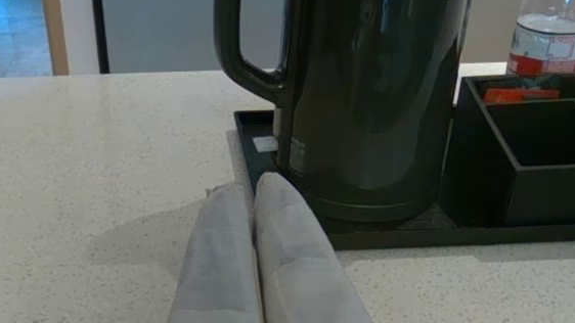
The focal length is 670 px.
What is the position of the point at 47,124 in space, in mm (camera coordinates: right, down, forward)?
(-267, -43, 730)

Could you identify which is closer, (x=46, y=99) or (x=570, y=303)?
(x=570, y=303)

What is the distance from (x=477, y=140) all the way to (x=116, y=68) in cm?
170.8

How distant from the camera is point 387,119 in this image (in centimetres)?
53.3

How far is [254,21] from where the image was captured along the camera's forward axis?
2.135 metres

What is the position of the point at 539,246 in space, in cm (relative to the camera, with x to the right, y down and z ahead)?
(19.8, 7.0, 55.9)

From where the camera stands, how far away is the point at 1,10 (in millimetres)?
4859

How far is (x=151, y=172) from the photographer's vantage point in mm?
638

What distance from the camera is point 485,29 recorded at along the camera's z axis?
232.2 centimetres

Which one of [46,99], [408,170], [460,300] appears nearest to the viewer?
[460,300]

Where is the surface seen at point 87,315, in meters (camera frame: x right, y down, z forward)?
(-0.137, 0.106, 0.443)

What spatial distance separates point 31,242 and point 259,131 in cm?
28.0

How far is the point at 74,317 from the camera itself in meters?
0.440

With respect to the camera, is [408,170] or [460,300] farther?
[408,170]

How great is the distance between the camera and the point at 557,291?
506 mm

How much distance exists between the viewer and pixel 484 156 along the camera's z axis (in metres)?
0.583

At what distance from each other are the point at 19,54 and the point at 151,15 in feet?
7.883

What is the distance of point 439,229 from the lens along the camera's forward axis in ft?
1.772

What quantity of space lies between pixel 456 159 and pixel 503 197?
0.288 ft

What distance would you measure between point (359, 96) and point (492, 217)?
152 mm

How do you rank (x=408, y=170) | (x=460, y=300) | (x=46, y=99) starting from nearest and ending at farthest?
(x=460, y=300) → (x=408, y=170) → (x=46, y=99)

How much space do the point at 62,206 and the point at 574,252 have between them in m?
0.421
